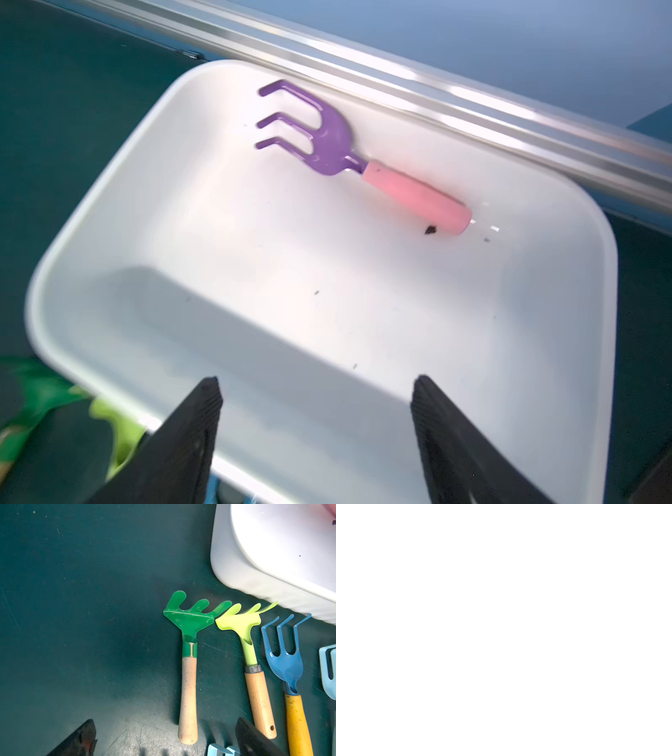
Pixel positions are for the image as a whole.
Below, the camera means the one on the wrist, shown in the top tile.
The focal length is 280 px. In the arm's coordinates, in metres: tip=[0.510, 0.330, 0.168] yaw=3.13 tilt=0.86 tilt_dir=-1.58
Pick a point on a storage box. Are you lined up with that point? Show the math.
Storage box: pixel (276, 269)
Spot straight below the gripper: (311, 385)
Gap right in the picture ≈ -0.031 m
Gap up in the picture ≈ 0.091 m
Picture right, in the arm's axes = (cos(yaw), sin(yaw)) = (cos(3.13), sin(3.13)) = (-1.000, 0.012)
Picture up, in the arm's axes = (-sin(yaw), cos(yaw)) = (-0.012, -1.000)
Move = gap right * picture right + gap up * picture up = -0.031 * (-1.000, 0.012) + 0.091 * (-0.012, -1.000) = (0.030, -0.091) m
New position = tip + move = (0.510, 0.330) + (0.030, -0.091) = (0.540, 0.239) m
Length of the move = sqrt(0.030^2 + (-0.091)^2) = 0.096 m
Lined up (within 0.02 m)? 0.096 >= 0.02, so no
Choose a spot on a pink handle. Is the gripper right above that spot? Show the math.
Pink handle: pixel (418, 200)
Spot straight below the gripper: (311, 385)
Gap right in the picture ≈ 0.094 m
Gap up in the picture ≈ 0.140 m
Picture right, in the arm's axes = (cos(yaw), sin(yaw)) = (cos(3.13), sin(3.13)) = (-1.000, 0.012)
Picture up, in the arm's axes = (-sin(yaw), cos(yaw)) = (-0.012, -1.000)
Move = gap right * picture right + gap up * picture up = 0.094 * (-1.000, 0.012) + 0.140 * (-0.012, -1.000) = (-0.096, -0.139) m
New position = tip + move = (0.510, 0.330) + (-0.096, -0.139) = (0.414, 0.191) m
Length of the move = sqrt((-0.096)^2 + (-0.139)^2) = 0.169 m
Lined up (within 0.02 m)? 0.169 >= 0.02, so no
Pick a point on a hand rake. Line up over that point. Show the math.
Hand rake: pixel (334, 144)
Spot straight below the gripper: (311, 385)
Gap right in the picture ≈ 0.021 m
Gap up in the picture ≈ 0.186 m
Picture right, in the arm's axes = (cos(yaw), sin(yaw)) = (cos(3.13), sin(3.13)) = (-1.000, 0.012)
Picture up, in the arm's axes = (-sin(yaw), cos(yaw)) = (-0.012, -1.000)
Move = gap right * picture right + gap up * picture up = 0.021 * (-1.000, 0.012) + 0.186 * (-0.012, -1.000) = (-0.023, -0.186) m
New position = tip + move = (0.510, 0.330) + (-0.023, -0.186) = (0.487, 0.144) m
Length of the move = sqrt((-0.023)^2 + (-0.186)^2) = 0.187 m
Lined up before moving (within 0.02 m)? 0.187 >= 0.02, so no
